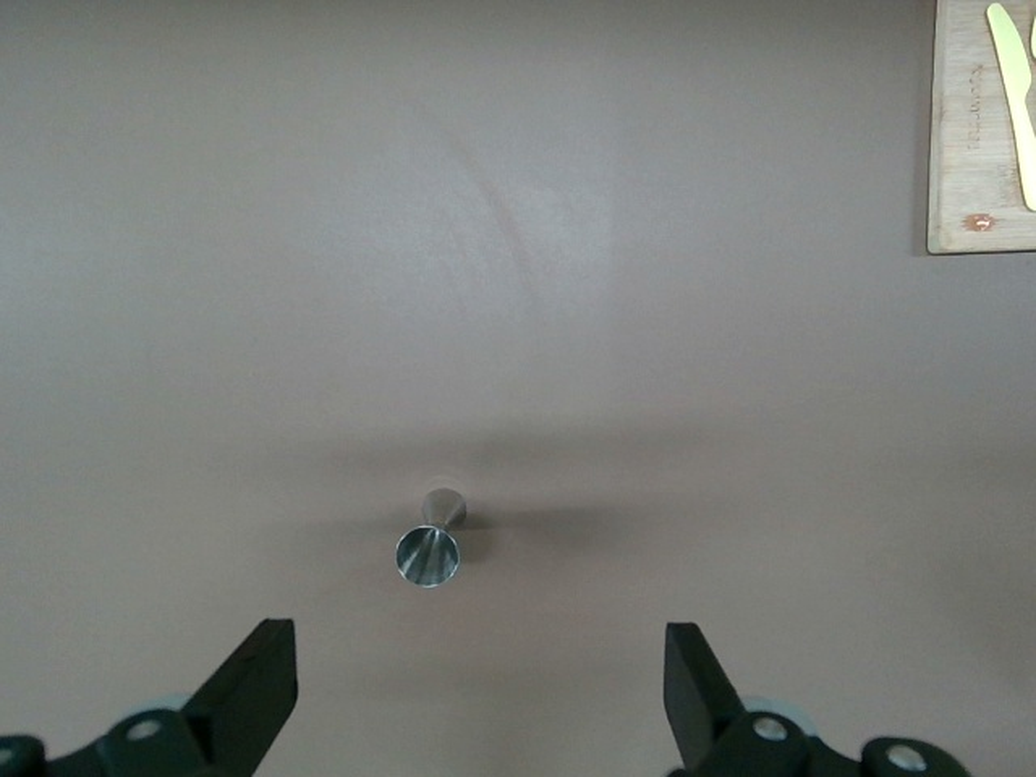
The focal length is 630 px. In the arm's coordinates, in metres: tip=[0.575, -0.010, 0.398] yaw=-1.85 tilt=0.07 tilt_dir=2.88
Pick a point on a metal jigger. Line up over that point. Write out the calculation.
Metal jigger: pixel (426, 551)
Going straight down, the gripper lands at: (511, 394)
Error right in the picture ≈ -0.066 m
Error up in the picture ≈ -0.103 m
Picture right, in the arm's axes = (cos(yaw), sin(yaw)) = (cos(-1.85), sin(-1.85)) = (-0.276, -0.961)
Picture up, in the arm's axes = (-sin(yaw), cos(yaw)) = (0.961, -0.276)
Move = error right × picture right + error up × picture up = -0.066 × (-0.276, -0.961) + (-0.103) × (0.961, -0.276) = (-0.081, 0.092) m
Target = tip + move = (0.575, -0.010) + (-0.081, 0.092) = (0.494, 0.082) m
Distance to move = √((-0.081)² + 0.092²) = 0.123 m
Lined up before the move (within 0.02 m)? 0.123 ≥ 0.02, so no
